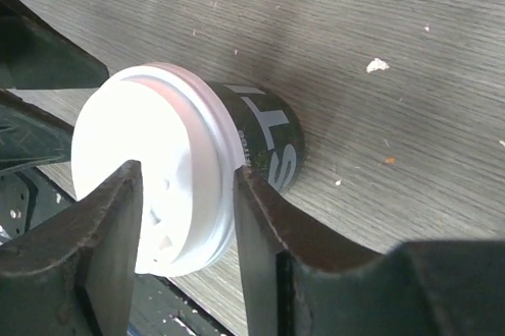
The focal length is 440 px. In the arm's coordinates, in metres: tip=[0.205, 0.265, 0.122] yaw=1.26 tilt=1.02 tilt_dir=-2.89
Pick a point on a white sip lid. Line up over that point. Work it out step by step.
White sip lid: pixel (154, 119)
Where the gripper would land: (197, 170)
Gap right in the image: about -0.020 m
Gap up in the image: about 0.017 m
Image right, in the arm's axes = (cos(yaw), sin(yaw)) = (cos(1.26), sin(1.26)) = (0.306, 0.952)
Image up, in the arm's axes = (-sin(yaw), cos(yaw)) = (-0.952, 0.306)
Move = gap right * image right + gap up * image up = -0.020 * (0.306, 0.952) + 0.017 * (-0.952, 0.306) = (-0.022, -0.014) m
New position = tip + move = (0.205, 0.265) + (-0.022, -0.014) = (0.183, 0.251) m
Length of the move = sqrt((-0.022)^2 + (-0.014)^2) = 0.026 m
Already lined up (within 0.02 m)? 0.026 >= 0.02, so no
